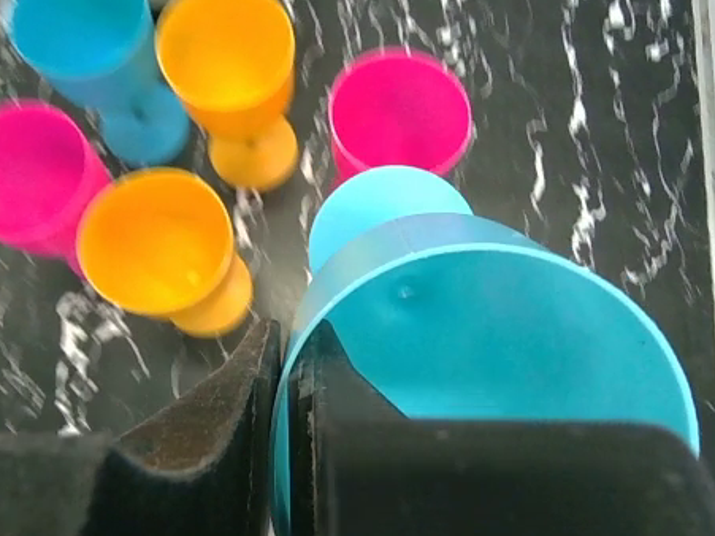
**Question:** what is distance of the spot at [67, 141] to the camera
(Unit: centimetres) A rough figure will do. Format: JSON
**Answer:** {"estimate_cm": 38}

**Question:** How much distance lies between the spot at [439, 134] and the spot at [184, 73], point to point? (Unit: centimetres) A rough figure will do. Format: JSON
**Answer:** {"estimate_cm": 17}

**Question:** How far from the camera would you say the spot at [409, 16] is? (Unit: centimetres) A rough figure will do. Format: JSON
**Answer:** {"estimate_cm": 56}

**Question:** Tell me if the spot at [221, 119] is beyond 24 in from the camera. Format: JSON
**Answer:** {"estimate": false}

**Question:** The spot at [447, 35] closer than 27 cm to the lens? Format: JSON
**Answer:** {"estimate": false}

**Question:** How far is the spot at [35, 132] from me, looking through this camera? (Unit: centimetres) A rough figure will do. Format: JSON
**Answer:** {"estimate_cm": 37}

